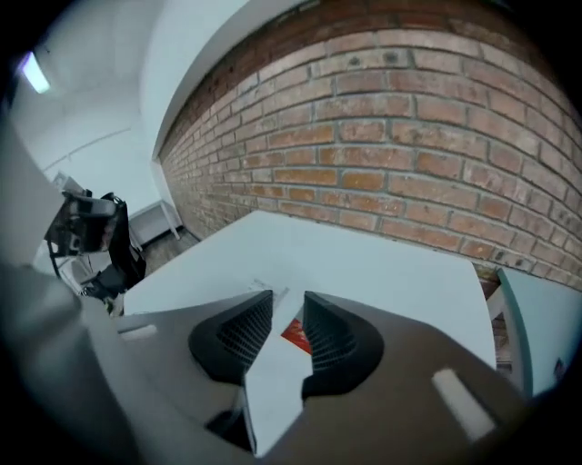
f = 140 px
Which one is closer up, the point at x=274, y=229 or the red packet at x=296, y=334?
The red packet at x=296, y=334 is closer to the camera.
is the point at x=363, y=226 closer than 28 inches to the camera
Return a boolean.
true
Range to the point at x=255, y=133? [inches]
16.9 inches from the camera.
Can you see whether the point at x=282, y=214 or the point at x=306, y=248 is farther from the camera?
I'd go with the point at x=282, y=214.
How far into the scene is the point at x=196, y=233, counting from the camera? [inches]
It's roughly 69.1 inches from the lens.
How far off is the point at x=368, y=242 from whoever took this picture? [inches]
The camera is 13.6 inches from the point at x=368, y=242.
